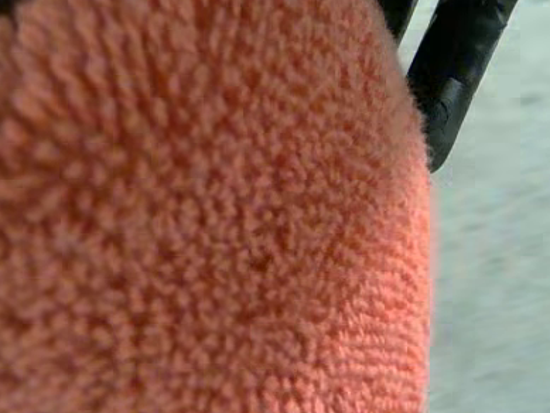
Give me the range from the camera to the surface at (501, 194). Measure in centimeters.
roughly 47.6cm

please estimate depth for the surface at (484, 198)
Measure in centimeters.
roughly 47.6cm

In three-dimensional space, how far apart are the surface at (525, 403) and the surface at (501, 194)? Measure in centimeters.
roughly 16.2cm

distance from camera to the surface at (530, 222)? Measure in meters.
roughly 0.468m

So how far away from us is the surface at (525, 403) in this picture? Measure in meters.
roughly 0.438m

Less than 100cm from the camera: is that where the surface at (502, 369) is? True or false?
true

